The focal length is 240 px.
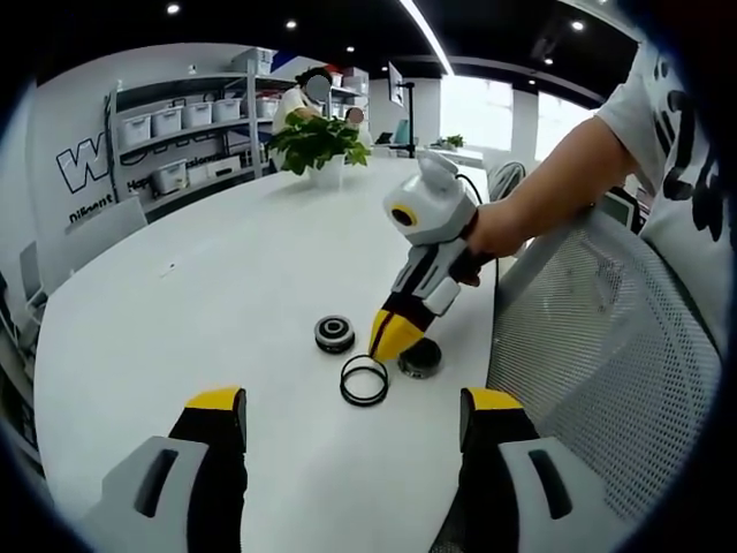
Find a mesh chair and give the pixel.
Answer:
(599, 347)

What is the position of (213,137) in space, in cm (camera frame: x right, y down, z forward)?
(-175.8, -166.3, 207.9)

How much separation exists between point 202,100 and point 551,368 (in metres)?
3.243

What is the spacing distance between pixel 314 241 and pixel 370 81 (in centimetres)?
581.7

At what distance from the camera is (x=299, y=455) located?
157 mm

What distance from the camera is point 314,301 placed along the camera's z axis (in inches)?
12.70

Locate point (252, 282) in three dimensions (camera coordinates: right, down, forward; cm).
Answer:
(-17.7, 0.3, 35.7)

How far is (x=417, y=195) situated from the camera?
201 millimetres

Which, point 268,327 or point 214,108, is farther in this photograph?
point 214,108

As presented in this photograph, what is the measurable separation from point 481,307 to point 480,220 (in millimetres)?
140

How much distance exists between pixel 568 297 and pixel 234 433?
12.40 inches

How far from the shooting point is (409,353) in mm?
228

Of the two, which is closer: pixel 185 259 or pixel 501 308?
pixel 501 308

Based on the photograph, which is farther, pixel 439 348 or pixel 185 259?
pixel 185 259

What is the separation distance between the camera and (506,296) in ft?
1.083

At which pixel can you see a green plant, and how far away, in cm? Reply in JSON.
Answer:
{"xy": [313, 141], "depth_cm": 74.0}

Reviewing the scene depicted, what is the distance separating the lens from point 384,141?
6.443 ft

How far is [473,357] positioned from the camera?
239 mm

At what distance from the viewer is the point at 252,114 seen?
183.2 cm
